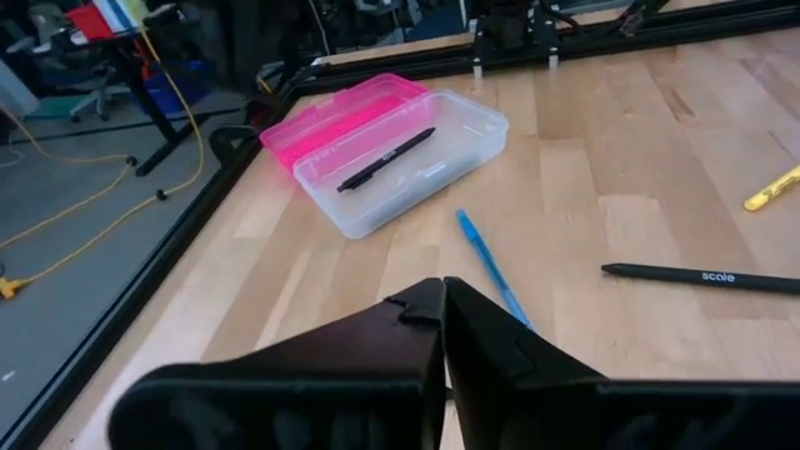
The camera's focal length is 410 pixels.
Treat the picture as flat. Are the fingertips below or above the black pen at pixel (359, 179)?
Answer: below
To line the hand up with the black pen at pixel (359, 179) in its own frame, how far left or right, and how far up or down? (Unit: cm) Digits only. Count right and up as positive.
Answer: (-6.1, -4.6)
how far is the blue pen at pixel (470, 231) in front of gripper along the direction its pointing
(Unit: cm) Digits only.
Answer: 24.6
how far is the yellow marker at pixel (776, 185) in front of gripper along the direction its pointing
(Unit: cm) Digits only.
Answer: 22.0
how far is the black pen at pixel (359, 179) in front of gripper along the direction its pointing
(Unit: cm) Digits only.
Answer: 34.3
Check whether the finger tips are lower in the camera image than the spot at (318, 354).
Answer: no
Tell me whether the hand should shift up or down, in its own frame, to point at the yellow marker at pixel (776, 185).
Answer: down
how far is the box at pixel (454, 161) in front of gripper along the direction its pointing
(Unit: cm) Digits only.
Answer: 31.4
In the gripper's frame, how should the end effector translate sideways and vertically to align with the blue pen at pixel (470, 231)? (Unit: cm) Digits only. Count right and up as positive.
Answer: (4.9, -7.2)
